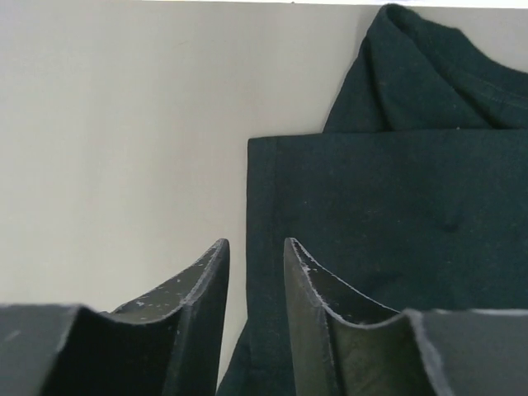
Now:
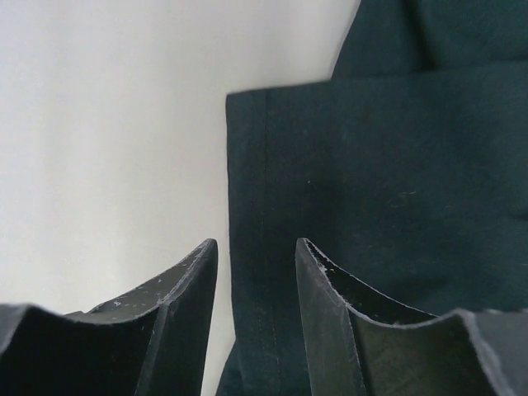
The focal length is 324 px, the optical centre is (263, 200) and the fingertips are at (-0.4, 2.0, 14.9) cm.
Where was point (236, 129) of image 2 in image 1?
[254, 164]
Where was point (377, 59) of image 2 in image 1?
[354, 121]
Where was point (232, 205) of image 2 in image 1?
[249, 218]
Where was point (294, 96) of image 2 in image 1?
[296, 143]
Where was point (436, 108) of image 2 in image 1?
[392, 156]
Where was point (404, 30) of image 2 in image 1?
[371, 104]
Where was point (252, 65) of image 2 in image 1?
[268, 119]
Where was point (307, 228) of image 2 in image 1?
[303, 236]
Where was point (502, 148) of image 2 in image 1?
[435, 184]
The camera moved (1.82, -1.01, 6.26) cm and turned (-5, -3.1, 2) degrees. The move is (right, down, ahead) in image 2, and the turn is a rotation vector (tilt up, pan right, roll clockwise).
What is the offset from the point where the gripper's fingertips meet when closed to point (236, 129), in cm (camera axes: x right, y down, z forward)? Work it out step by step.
Match in image 1: (254, 164)
Lens distortion: small
Corrected for the turn = (254, 164) rotated by (5, 3.1, -2) degrees = (270, 135)
Shift in x = 270 − 236 = 34 px
Pixels from centre = 270 − 263 = 7 px
Depth = (focal length × move right − pixels from centre × move ahead) ÷ shift = (324 × 1.82 − 7 × 6.26) ÷ 34 = (589.68 − 43.82) ÷ 34 = 545.86 ÷ 34 = 16.1 cm
Right of the camera = (x − centre x) × depth ÷ focal length = (236 − 263) × 16.1 ÷ 324 = -1.3 cm
Down from the camera = (y − centre y) × depth ÷ focal length = (129 − 200) × 16.1 ÷ 324 = -3.5 cm
Offset = (right, down, depth) − fingertips = (-1.3, -3.5, 16.1) − (-0.4, 2.0, 14.9) = (-0.9, -5.5, 1.2) cm
Between the fingers? no
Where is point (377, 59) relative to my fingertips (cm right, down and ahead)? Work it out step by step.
Match in image 1: (354, 121)
Lens distortion: small
Corrected for the turn = (354, 121) rotated by (5, 3.1, -2) degrees = (372, 85)
Shift in y = 85 − 59 = 26 px
Pixels from centre = 85 − 200 = -115 px
Depth = (focal length × move down − pixels from centre × move ahead) ÷ shift = (324 × (-1.01) − (-115) × 6.26) ÷ 26 = (-327.24 − (-719.9)) ÷ 26 = 392.66 ÷ 26 = 15.1 cm
Right of the camera = (x − centre x) × depth ÷ focal length = (377 − 263) × 15.1 ÷ 324 = 5.3 cm
Down from the camera = (y − centre y) × depth ÷ focal length = (59 − 200) × 15.1 ÷ 324 = -6.6 cm
Offset = (right, down, depth) − fingertips = (5.3, -6.6, 15.1) − (-0.4, 2.0, 14.9) = (5.7, -8.6, 0.2) cm
Between the fingers? no
